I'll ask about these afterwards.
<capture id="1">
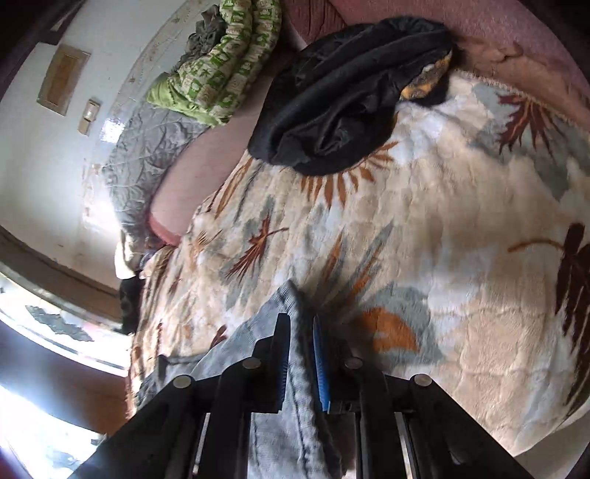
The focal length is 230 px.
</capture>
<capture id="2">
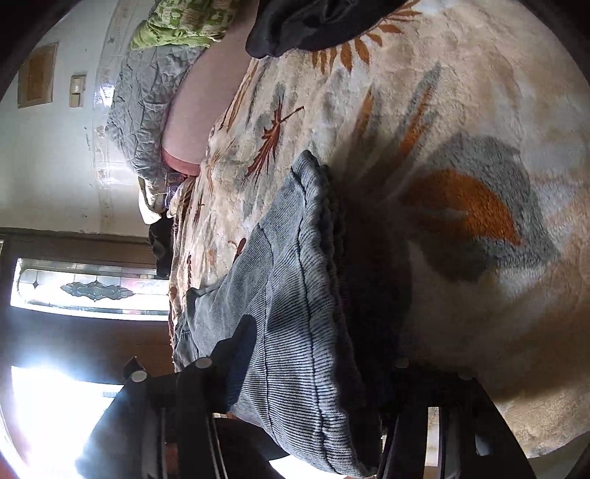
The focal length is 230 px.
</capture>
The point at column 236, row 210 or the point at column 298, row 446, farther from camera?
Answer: point at column 236, row 210
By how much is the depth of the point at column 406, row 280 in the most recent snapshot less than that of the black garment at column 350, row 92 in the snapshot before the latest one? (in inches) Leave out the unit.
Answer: 4.6
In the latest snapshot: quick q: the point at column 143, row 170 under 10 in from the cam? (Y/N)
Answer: N
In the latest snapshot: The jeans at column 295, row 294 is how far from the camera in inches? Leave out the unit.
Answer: 3.9
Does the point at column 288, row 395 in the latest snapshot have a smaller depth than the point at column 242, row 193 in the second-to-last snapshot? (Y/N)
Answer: Y
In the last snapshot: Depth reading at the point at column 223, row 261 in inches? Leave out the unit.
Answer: 12.7
